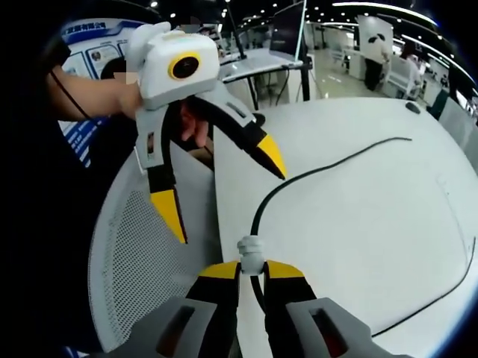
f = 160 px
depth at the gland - 0.115 metres.
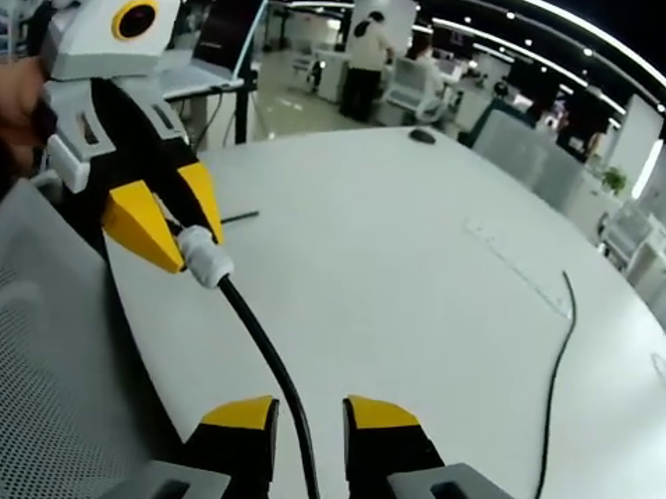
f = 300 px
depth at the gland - 0.120 metres.
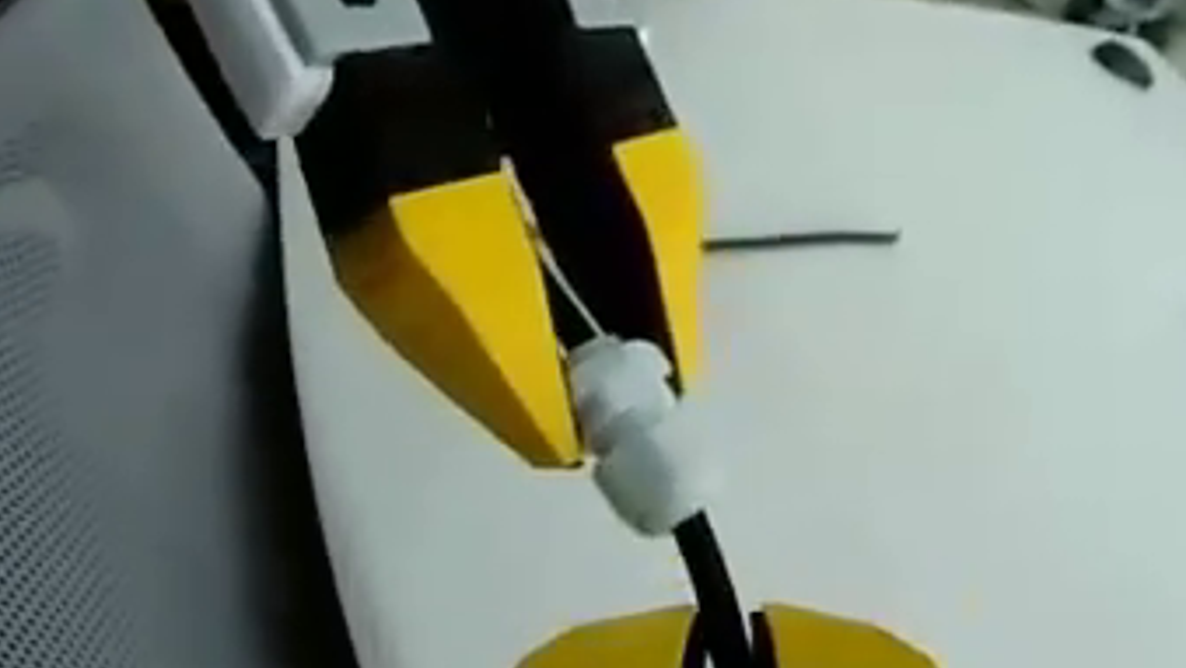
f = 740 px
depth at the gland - 0.106 metres.
